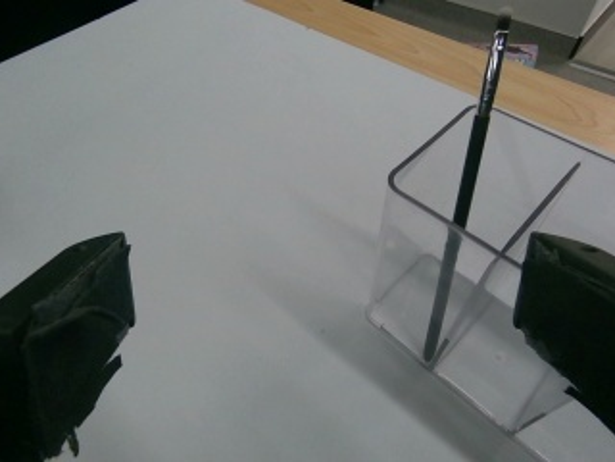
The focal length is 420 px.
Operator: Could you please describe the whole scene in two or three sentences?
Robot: A clear plastic container with a divider stands on a pale grey surface, and a slim brush with a dark handle and a shiny metal collar leans upright inside it. Two dark, worn gripper fingers reach in from the left and right sides. A light wood strip and part of the floor can be seen towards the top right.
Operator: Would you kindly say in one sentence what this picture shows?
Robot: It shows a dark-handled brush standing in a clear, divided plastic container on a pale surface, seen between two dark gripper fingers.
Operator: Guess how far the makeup brush near [466, 203] is from the lens. Give it in centimeters. A rough figure will do.
Robot: The makeup brush near [466, 203] has a depth from the camera of 17 cm.
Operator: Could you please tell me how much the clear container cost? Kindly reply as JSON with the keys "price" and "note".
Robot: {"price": null, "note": "The price can't be told from the photo."}
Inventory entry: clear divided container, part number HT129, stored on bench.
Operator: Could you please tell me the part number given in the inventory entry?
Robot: HT129
